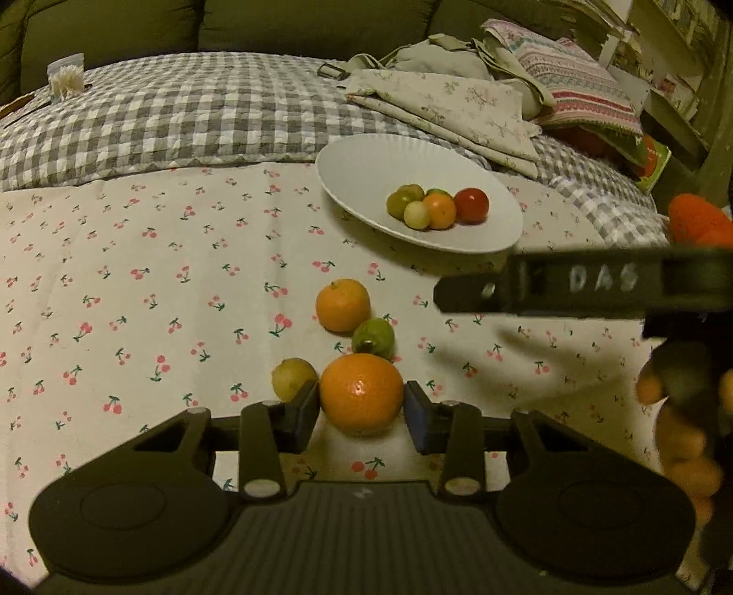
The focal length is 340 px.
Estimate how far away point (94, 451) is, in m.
0.140
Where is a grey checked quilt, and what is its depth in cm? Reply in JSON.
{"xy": [161, 115], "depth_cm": 29.6}
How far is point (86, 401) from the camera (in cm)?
15.6
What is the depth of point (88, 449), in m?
0.139
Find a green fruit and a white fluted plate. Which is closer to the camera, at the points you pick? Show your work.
Green fruit: at (374, 338), depth ≈ 20.5 cm
White fluted plate: at (358, 179), depth ≈ 32.9 cm
Depths: 20.5 < 32.9
Closer to the camera: green fruit
